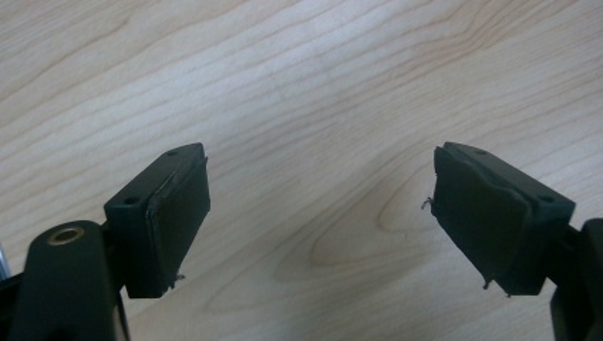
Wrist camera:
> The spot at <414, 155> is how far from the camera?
12.5 cm
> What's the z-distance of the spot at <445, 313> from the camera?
11.8 cm
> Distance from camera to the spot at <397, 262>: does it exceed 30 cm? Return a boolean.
False
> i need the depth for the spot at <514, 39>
12.8 cm
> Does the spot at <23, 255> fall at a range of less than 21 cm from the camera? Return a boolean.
True
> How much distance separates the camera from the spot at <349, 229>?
12.4 cm
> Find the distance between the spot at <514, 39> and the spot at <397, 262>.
10.4 cm
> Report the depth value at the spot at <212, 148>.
13.1 cm
